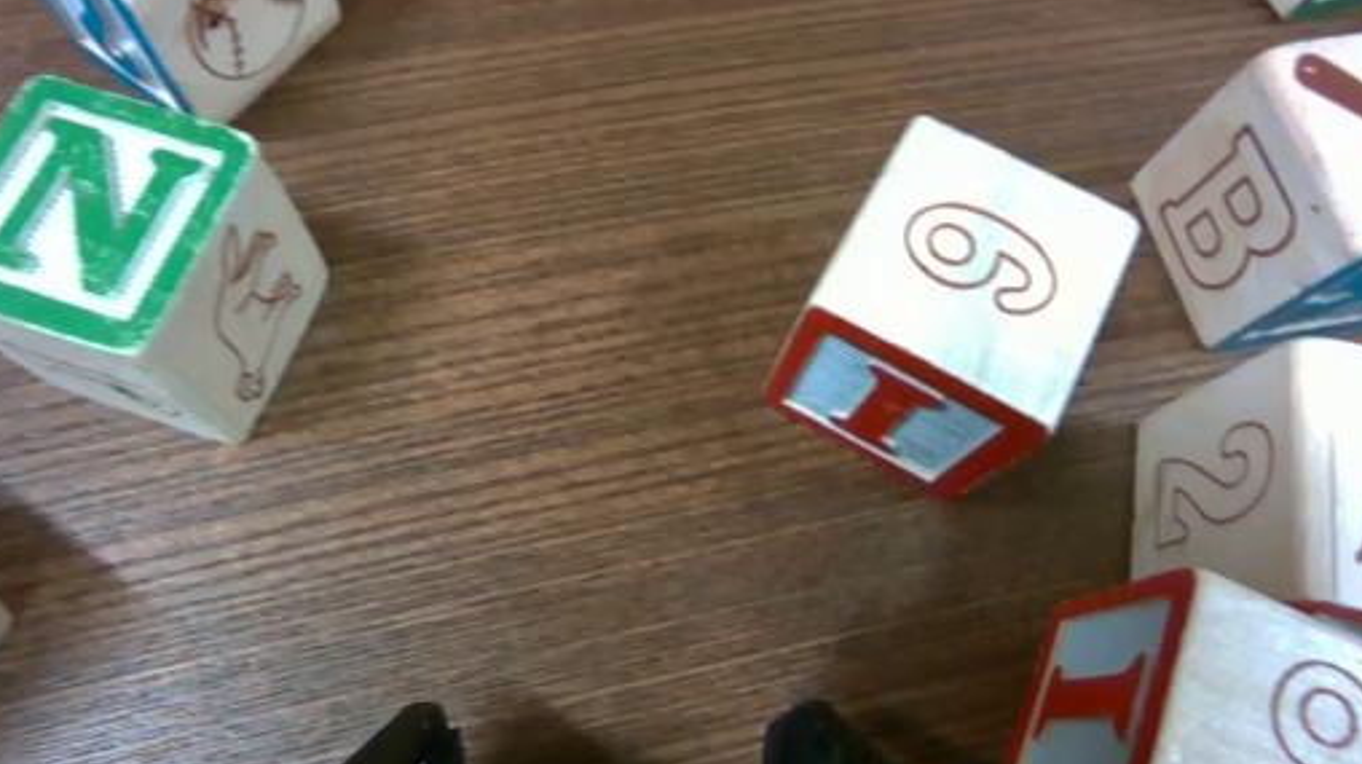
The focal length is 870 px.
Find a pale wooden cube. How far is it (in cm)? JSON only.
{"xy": [950, 323], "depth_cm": 9.5}
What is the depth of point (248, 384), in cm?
11.4
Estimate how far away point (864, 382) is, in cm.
10.3
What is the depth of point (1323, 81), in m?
0.108
